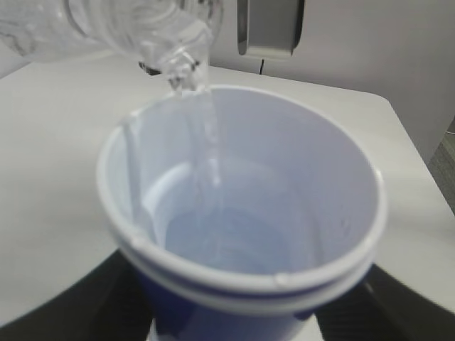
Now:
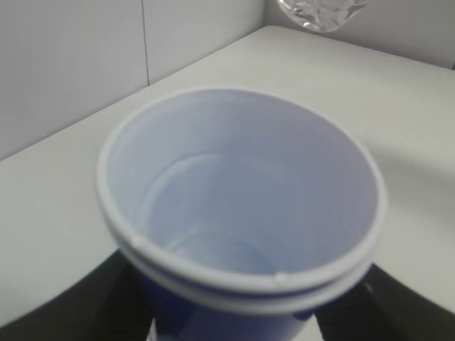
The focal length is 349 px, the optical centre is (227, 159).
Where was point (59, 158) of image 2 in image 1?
out of view
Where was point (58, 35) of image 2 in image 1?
out of view
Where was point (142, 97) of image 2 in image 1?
out of view
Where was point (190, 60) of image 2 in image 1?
out of view
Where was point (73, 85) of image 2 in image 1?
out of view
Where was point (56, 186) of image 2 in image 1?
out of view
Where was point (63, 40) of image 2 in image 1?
out of view
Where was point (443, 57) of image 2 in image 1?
[249, 62]
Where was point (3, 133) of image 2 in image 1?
out of view
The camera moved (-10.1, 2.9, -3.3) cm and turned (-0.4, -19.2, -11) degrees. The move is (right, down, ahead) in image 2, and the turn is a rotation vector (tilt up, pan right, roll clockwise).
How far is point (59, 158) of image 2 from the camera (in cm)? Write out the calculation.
Same point in image 1: out of view, so can't triangulate
Estimated depth ≈ 33.5 cm
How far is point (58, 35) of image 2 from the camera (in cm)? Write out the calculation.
Same point in image 1: out of view, so can't triangulate
Estimated depth ≈ 32.8 cm
